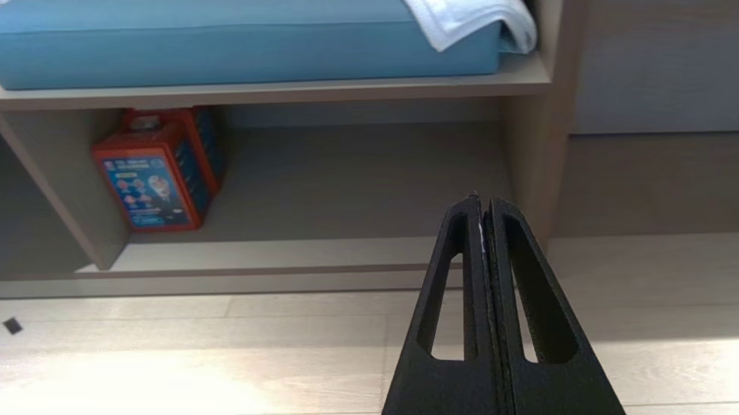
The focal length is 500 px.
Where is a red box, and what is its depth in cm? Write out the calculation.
Position in the image: (143, 158)
Opposite edges: (134, 131), (173, 230)
Span in pixels = sqrt((173 - 134)^2 + (230 - 131)^2) = 106 px
Physical span ≈ 19.8 cm
Distance = focal length * physical span / span in pixels = 500 * 19.8 / 106 = 93.4 cm
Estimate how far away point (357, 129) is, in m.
1.24
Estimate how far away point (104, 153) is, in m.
0.87
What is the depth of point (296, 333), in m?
0.90
